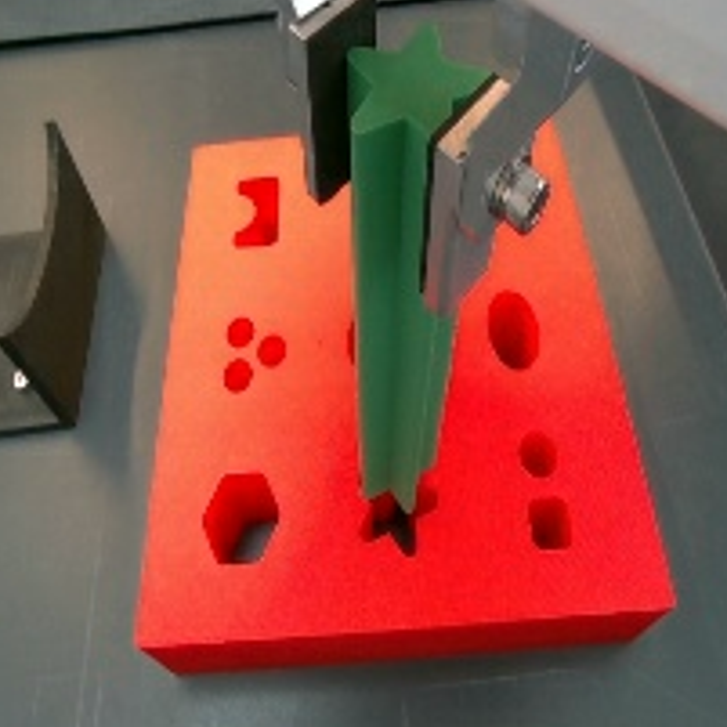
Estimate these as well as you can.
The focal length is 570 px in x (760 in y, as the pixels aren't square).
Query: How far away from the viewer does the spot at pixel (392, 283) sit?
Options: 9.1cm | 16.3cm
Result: 16.3cm
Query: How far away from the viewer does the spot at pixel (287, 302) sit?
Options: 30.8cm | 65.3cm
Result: 30.8cm
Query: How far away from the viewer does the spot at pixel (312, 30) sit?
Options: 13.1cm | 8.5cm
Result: 13.1cm
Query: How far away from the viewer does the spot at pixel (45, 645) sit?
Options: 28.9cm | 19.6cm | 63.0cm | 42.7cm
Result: 28.9cm
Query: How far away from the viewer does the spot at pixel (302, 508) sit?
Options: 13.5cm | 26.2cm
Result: 26.2cm
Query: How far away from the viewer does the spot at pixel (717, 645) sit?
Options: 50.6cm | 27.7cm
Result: 27.7cm
